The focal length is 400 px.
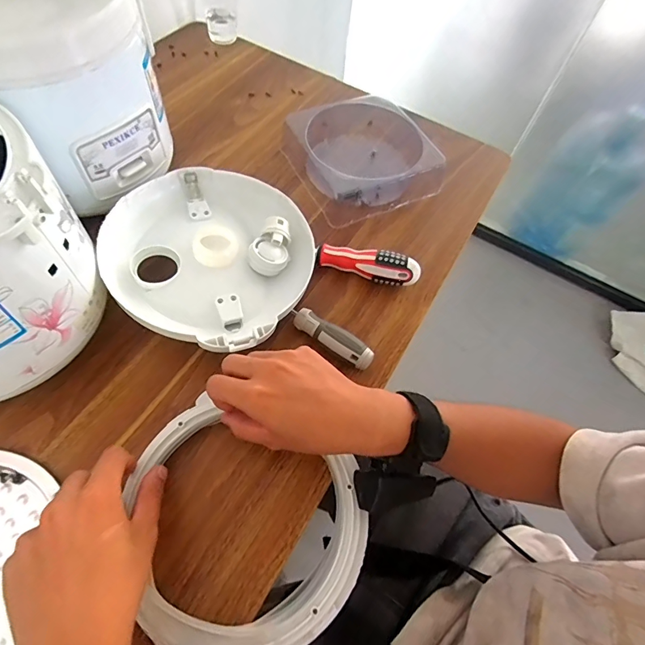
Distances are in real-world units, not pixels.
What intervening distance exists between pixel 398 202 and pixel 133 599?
1.607 ft

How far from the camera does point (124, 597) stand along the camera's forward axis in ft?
0.789

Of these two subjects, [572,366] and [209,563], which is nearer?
[209,563]

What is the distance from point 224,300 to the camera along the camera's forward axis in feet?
1.291

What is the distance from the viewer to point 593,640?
0.263 meters

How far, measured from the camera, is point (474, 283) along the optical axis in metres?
1.475

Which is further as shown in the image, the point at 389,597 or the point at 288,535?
the point at 389,597

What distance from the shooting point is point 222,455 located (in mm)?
359

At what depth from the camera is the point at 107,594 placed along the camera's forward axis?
23.4 centimetres

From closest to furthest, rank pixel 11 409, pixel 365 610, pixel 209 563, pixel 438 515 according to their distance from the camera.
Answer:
pixel 209 563 < pixel 11 409 < pixel 365 610 < pixel 438 515

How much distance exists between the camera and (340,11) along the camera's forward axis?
46.92 inches

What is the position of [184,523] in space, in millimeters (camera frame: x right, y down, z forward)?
(-112, 164, 329)

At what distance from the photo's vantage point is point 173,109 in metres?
0.604

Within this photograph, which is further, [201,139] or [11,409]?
[201,139]

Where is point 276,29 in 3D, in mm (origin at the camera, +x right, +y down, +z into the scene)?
(-129, -829, 1136)

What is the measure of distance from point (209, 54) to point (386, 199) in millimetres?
426

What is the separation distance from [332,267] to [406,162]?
231mm

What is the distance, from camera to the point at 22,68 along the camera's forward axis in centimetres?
33.5

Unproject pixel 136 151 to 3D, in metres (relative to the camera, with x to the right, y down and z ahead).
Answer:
(-0.198, -0.182, 0.426)

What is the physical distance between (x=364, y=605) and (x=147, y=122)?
0.565 metres

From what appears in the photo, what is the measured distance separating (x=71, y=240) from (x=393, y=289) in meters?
0.315

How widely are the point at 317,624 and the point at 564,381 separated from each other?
1.382 metres

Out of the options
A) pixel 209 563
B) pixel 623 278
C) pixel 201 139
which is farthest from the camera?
pixel 623 278
